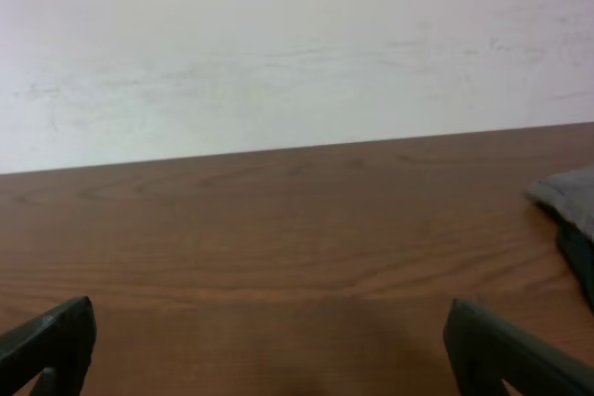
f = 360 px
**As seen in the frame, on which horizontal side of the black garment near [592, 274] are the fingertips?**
left

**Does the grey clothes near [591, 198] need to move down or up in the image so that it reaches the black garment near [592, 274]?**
down

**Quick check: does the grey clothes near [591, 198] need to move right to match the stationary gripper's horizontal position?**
nope

